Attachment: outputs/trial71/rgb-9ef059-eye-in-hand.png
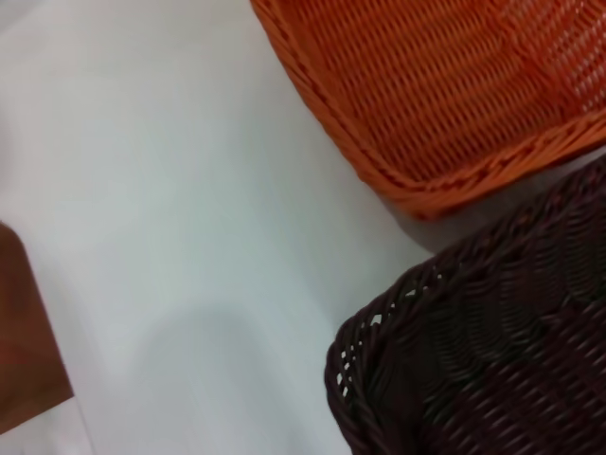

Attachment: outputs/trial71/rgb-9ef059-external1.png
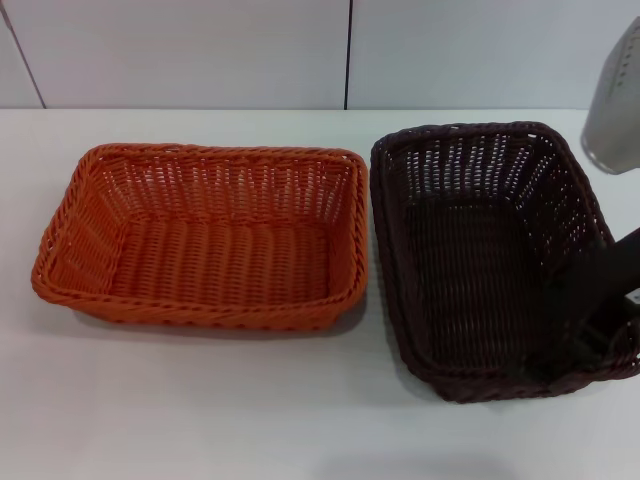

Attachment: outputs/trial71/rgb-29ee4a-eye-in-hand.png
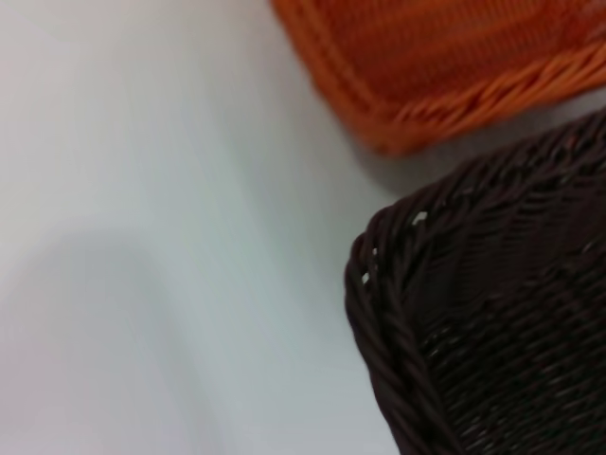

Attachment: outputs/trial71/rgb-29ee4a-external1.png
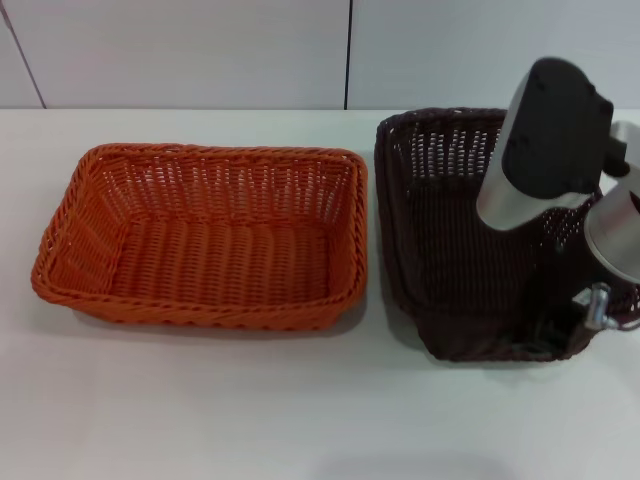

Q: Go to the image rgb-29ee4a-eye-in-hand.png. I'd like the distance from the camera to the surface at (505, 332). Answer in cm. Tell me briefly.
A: Approximately 28.0 cm.
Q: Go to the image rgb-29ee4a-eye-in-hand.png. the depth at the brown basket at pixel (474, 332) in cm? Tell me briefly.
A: It's 27.9 cm away.
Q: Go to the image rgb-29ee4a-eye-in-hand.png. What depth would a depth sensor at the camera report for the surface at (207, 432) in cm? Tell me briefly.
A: The camera is 26.7 cm from the surface at (207, 432).
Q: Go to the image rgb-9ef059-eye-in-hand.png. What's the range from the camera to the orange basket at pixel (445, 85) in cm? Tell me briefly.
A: Its depth is about 40.2 cm.
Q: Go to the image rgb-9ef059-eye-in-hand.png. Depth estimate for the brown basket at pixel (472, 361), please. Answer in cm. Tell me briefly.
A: Estimated at 30.3 cm.
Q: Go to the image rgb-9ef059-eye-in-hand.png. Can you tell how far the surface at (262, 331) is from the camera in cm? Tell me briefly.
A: Estimated at 34.6 cm.
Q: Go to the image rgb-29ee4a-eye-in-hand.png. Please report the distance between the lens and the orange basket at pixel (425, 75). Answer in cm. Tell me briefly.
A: Close to 31.3 cm.
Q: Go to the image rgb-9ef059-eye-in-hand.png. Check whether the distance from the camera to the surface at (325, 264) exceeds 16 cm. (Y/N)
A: Y
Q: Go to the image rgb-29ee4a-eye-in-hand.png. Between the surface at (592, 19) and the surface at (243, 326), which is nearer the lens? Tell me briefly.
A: The surface at (243, 326) is closer to the camera.
